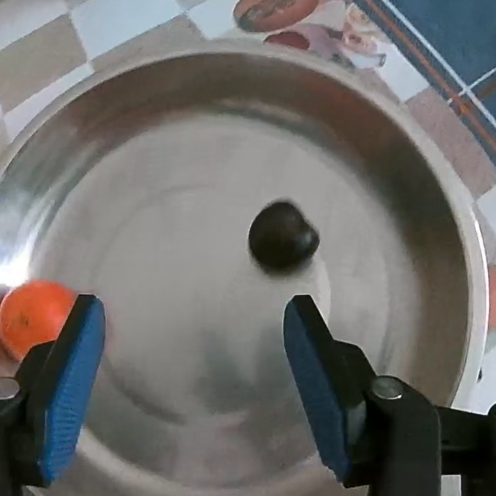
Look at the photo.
If this photo were rotated 90 degrees counterclockwise, would the orange at pixel (33, 313) be below or above the small dark fruit at pixel (282, 239)? Answer in JSON.
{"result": "below"}

From which side of the photo should a sideways-moving cover start so that the orange at pixel (33, 313) stays visible longer than the small dark fruit at pixel (282, 239), left or right? Answer in JSON.
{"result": "right"}

